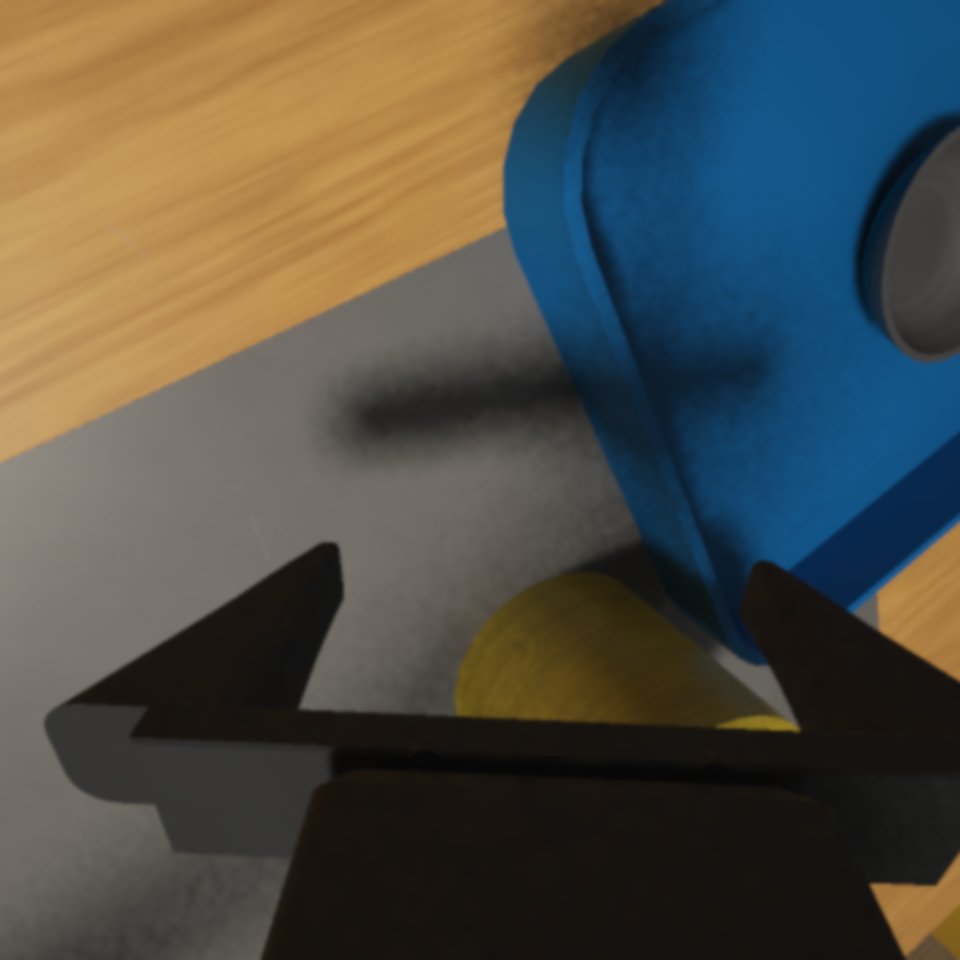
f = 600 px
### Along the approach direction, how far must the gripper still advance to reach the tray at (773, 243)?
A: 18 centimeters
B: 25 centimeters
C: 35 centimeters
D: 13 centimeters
D

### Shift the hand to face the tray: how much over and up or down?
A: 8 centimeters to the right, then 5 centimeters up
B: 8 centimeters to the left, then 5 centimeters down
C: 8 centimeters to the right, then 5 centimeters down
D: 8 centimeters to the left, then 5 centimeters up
A

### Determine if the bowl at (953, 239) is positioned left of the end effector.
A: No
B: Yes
A

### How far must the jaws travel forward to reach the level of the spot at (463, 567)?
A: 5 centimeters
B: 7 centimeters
B

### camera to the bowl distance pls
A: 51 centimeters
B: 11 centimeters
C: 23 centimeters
C

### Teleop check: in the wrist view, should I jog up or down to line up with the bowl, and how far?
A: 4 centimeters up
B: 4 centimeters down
A

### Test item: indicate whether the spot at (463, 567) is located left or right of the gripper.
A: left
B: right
A

